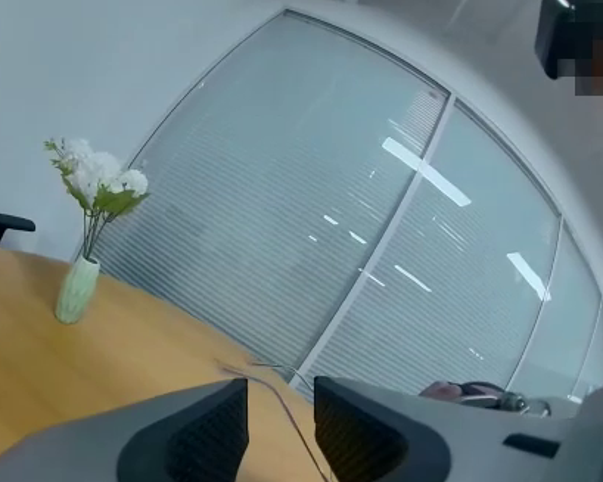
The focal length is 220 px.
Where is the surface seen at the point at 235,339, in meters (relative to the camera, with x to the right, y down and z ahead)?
(-0.247, 0.367, 0.753)

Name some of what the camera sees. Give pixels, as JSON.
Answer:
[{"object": "glasses", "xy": [307, 438]}]

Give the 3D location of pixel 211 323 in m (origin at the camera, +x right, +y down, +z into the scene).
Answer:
(-0.338, 0.307, 0.756)

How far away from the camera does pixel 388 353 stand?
799 mm

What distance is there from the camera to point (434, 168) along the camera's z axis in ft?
3.152

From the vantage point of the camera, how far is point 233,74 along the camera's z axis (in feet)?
3.098

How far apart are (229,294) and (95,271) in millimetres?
529

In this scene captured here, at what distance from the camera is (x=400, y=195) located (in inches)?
36.10

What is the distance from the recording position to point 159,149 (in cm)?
84.8

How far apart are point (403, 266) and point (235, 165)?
786mm

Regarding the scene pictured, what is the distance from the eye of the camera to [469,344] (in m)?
0.843

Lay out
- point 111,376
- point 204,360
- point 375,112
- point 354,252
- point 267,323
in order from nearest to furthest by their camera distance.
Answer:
point 111,376 → point 204,360 → point 267,323 → point 354,252 → point 375,112

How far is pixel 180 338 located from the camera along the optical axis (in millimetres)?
498

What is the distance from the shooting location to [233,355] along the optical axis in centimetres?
60.6

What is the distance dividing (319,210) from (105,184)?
71.9cm

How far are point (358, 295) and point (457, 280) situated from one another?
1.589 feet

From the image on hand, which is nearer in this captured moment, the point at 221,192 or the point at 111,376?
the point at 111,376

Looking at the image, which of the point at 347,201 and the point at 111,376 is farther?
the point at 347,201
